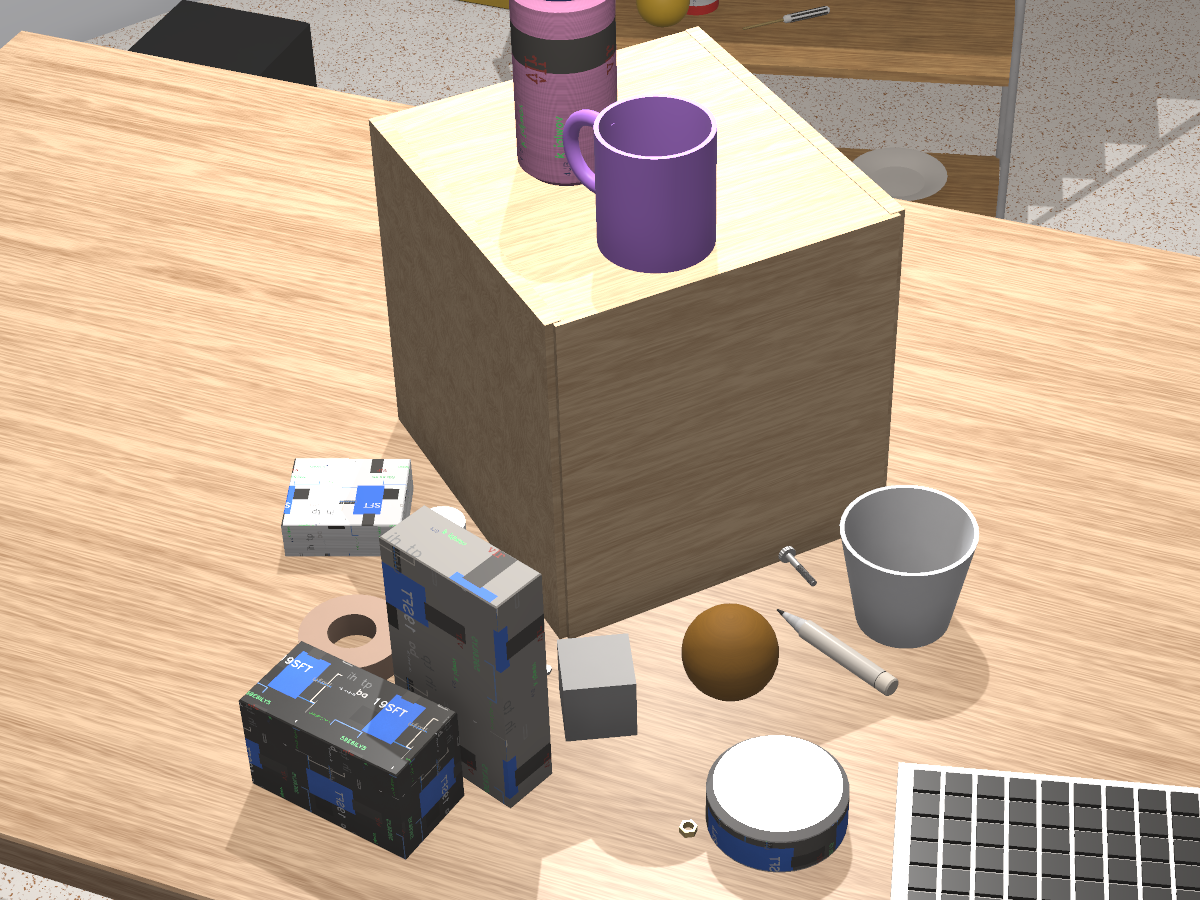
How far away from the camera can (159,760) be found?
1477 mm

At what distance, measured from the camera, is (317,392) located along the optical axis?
1763 millimetres

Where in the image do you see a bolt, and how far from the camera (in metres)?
(790, 557), 1.596 metres

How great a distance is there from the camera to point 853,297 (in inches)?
58.81

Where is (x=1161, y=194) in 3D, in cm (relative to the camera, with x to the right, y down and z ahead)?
(85.1, -38.7, 359.6)

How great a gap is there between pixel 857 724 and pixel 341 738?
0.328 meters

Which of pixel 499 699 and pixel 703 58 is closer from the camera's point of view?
pixel 499 699

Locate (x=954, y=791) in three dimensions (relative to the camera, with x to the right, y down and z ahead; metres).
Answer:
(0.212, 0.204, 1.418)

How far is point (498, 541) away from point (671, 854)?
0.289 meters

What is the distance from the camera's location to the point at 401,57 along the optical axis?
13.026 feet

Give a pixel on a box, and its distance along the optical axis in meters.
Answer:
(344, 505), 1.617 meters

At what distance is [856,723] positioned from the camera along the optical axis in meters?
1.487

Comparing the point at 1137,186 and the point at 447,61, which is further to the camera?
the point at 447,61

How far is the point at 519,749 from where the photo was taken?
141.7cm

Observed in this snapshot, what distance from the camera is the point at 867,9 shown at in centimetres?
347.2

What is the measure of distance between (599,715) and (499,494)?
18.2 centimetres

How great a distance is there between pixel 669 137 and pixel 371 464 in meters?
0.348

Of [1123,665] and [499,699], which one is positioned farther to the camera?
[1123,665]

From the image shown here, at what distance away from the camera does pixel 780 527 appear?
5.204 ft
